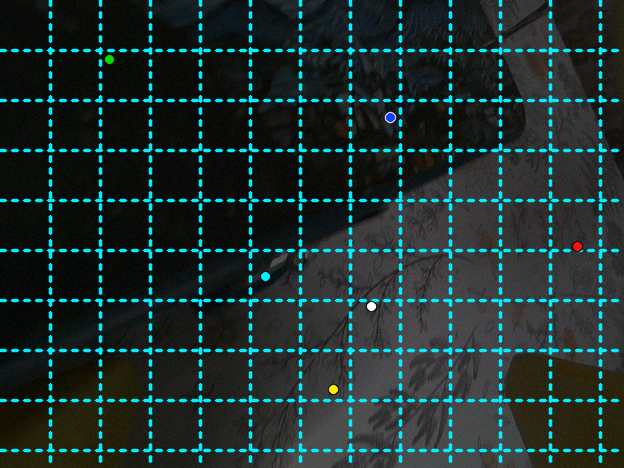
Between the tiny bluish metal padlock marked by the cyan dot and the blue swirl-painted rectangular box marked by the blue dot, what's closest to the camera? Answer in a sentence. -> Of the blue swirl-painted rectangular box marked by the blue dot and the tiny bluish metal padlock marked by the cyan dot, the one nearer the lens is the blue swirl-painted rectangular box.
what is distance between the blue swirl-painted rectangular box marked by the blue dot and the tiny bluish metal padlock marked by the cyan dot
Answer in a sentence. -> Taking depth into account, the blue swirl-painted rectangular box marked by the blue dot and the tiny bluish metal padlock marked by the cyan dot are 0.052 metres apart.
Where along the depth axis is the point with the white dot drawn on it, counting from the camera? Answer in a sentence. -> The camera is separated from the point with the white dot drawn on it by 0.161 metres.
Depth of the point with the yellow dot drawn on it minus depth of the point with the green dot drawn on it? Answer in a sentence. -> How much farther the point with the yellow dot drawn on it is than the point with the green dot drawn on it from the camera: 0.095 metres.
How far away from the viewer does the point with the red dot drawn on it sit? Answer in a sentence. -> The depth of the point with the red dot drawn on it is 0.317 metres.
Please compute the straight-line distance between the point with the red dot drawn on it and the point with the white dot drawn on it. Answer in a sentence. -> distance from the point with the red dot drawn on it to the point with the white dot drawn on it is roughly 0.252 metres
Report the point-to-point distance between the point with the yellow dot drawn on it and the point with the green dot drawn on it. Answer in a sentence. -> The direct distance between the point with the yellow dot drawn on it and the point with the green dot drawn on it works out to 0.126 metres.
